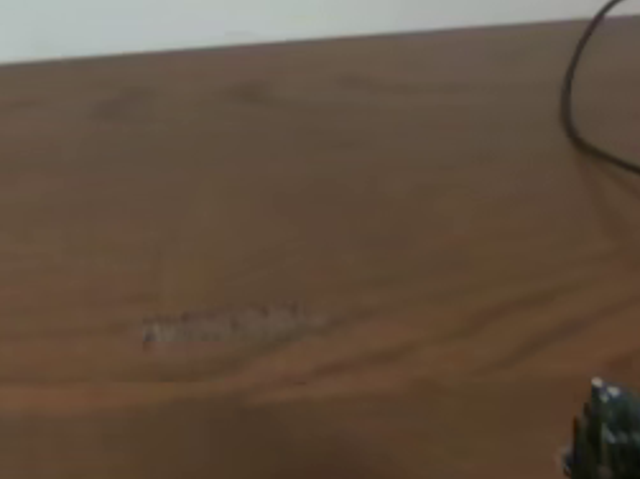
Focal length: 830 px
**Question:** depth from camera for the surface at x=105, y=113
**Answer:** 52 centimetres

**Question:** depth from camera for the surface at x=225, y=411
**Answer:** 32 centimetres

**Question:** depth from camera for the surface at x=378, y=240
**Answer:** 42 centimetres

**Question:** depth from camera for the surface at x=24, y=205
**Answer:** 43 centimetres

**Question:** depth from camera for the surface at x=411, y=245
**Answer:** 42 centimetres

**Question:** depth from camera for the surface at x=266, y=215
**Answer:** 43 centimetres

